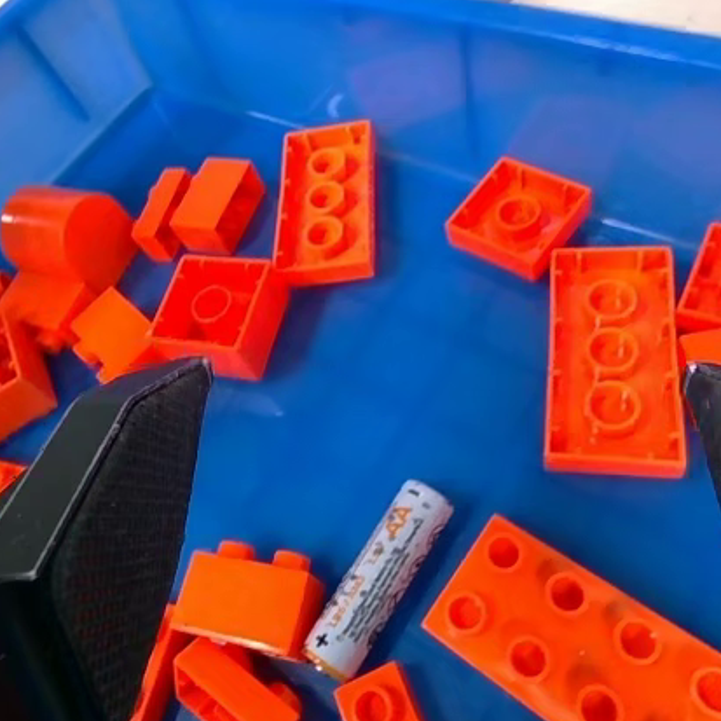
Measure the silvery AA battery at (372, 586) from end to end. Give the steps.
Actual size ≈ 4.5 cm
Edge pixels: (323, 669), (431, 489)
Apparent size = √((431 − 323)² + (669 − 489)²) = 210 px
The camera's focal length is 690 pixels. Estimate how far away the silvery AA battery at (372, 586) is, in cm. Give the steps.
Distance = focal length × actual size ÷ apparent size = 690 × 4.5 ÷ 210 = 14.8 cm
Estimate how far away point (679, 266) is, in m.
0.189
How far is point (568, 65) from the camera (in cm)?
16.8
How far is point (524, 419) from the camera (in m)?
0.175
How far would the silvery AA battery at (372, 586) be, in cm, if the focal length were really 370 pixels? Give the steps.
Distance = focal length × actual size ÷ apparent size = 370 × 4.5 ÷ 210 = 7.9 cm
